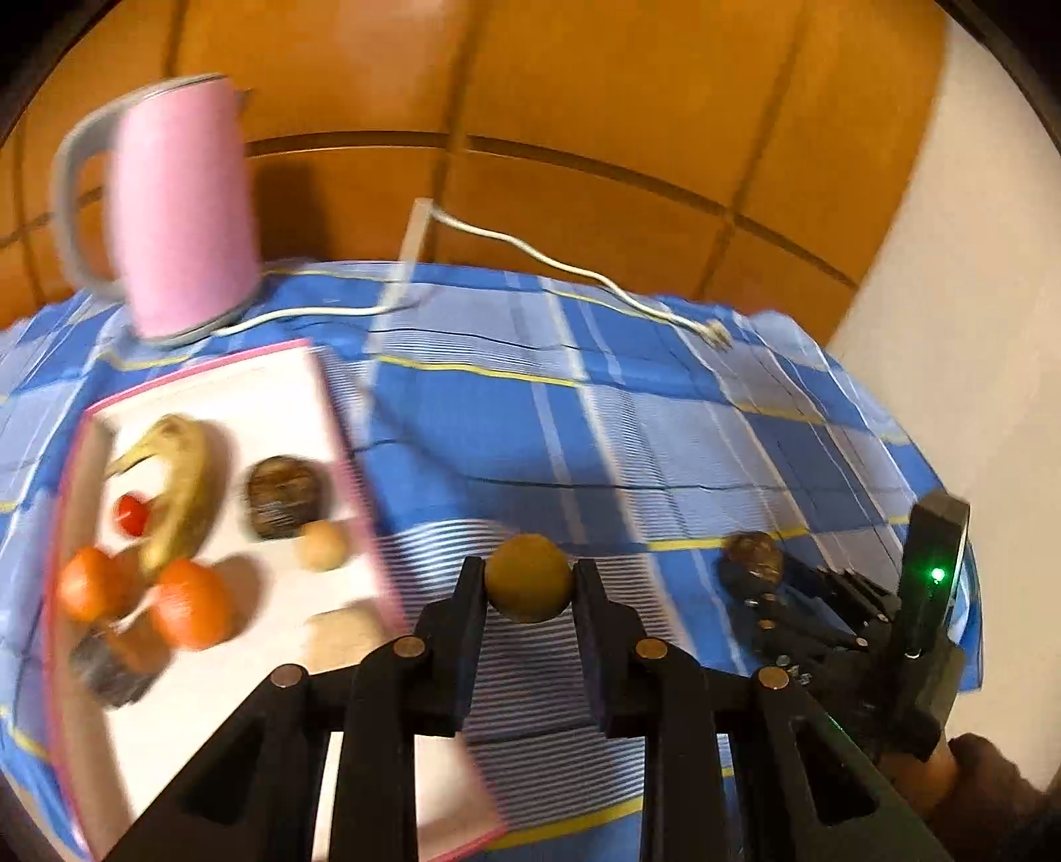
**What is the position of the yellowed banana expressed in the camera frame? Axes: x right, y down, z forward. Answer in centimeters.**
(-16.7, 2.5, 14.4)

